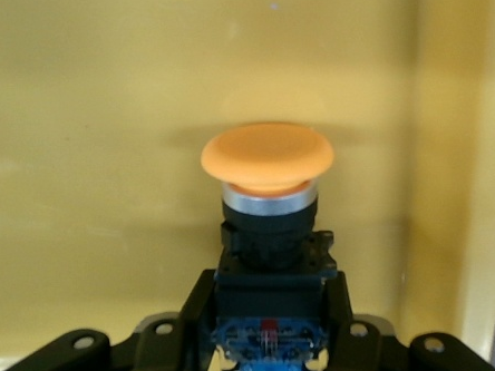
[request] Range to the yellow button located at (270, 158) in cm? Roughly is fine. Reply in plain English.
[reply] The distance from the camera to the yellow button located at (270, 158) is 13 cm.
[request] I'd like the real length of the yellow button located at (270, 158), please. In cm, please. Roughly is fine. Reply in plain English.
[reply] Measured along its longest side, the yellow button located at (270, 158) is about 4 cm.
